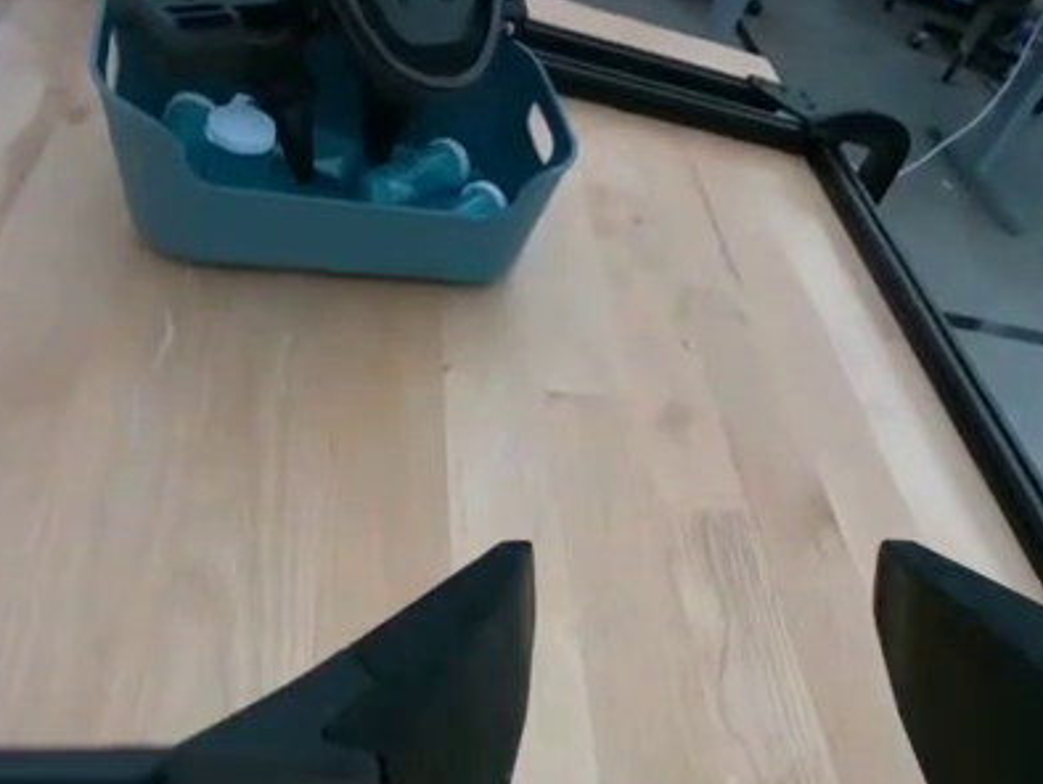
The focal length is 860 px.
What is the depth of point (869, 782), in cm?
32.0
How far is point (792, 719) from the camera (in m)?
0.33
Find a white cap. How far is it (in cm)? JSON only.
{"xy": [236, 125], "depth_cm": 36.2}
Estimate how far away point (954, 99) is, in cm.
372.9
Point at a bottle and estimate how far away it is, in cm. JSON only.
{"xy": [424, 170], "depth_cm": 44.7}
